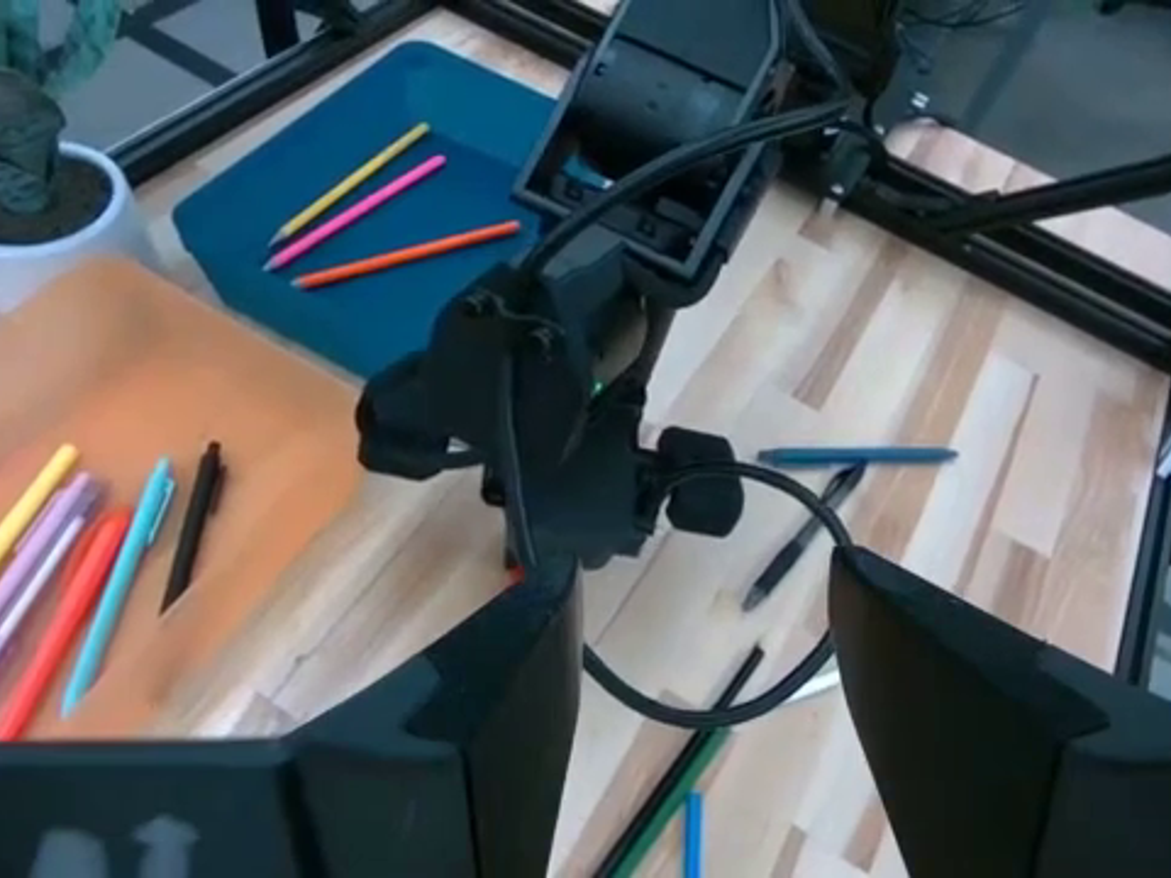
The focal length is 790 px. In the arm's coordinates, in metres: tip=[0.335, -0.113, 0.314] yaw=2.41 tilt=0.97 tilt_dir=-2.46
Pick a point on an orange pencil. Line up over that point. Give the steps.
Orange pencil: pixel (89, 574)
Going straight down, the gripper lands at: (499, 868)
Error right in the image ≈ -0.219 m
Error up in the image ≈ 0.124 m
Image right, in the arm's axes = (cos(yaw), sin(yaw)) = (cos(2.41), sin(2.41)) = (-0.744, 0.668)
Image up, in the arm's axes = (-sin(yaw), cos(yaw)) = (-0.668, -0.744)
Move = error right × image right + error up × image up = -0.219 × (-0.744, 0.668) + 0.124 × (-0.668, -0.744) = (0.080, -0.239) m
Target = tip + move = (0.335, -0.113) + (0.080, -0.239) = (0.415, -0.352) m
Length of the move = √(0.080² + (-0.239)²) = 0.252 m
Lined up before moving (within 0.02 m)? 0.252 ≥ 0.02, so no
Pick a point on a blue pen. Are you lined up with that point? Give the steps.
Blue pen: pixel (159, 486)
Going straight down, the gripper lands at: (499, 868)
Error right in the image ≈ -0.203 m
Error up in the image ≈ 0.180 m
Image right, in the arm's axes = (cos(yaw), sin(yaw)) = (cos(2.41), sin(2.41)) = (-0.744, 0.668)
Image up, in the arm's axes = (-sin(yaw), cos(yaw)) = (-0.668, -0.744)
Move = error right × image right + error up × image up = -0.203 × (-0.744, 0.668) + 0.180 × (-0.668, -0.744) = (0.031, -0.270) m
Target = tip + move = (0.335, -0.113) + (0.031, -0.270) = (0.366, -0.383) m
Length of the move = √(0.031² + (-0.270)²) = 0.272 m
Lined up (within 0.02 m)? 0.272 ≥ 0.02, so no
